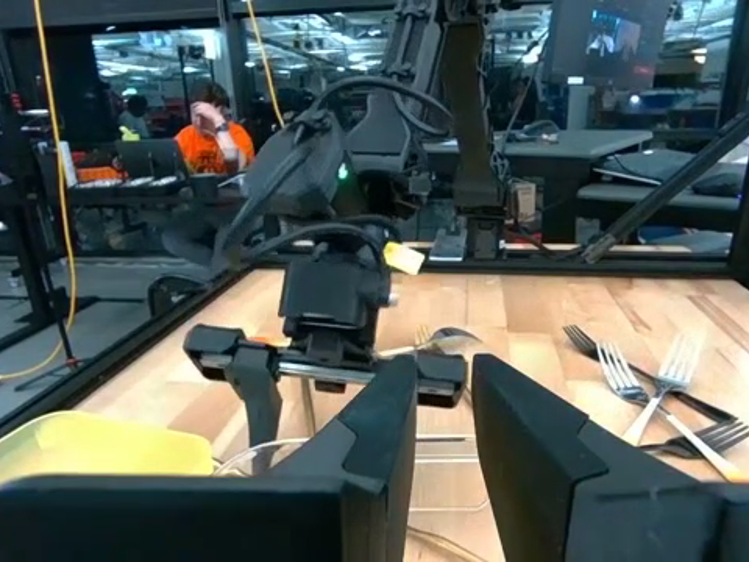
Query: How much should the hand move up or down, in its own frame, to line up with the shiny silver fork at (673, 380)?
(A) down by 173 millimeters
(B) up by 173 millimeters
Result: (A)
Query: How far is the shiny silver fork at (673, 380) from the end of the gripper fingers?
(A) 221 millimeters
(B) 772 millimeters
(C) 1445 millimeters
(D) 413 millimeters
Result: (D)
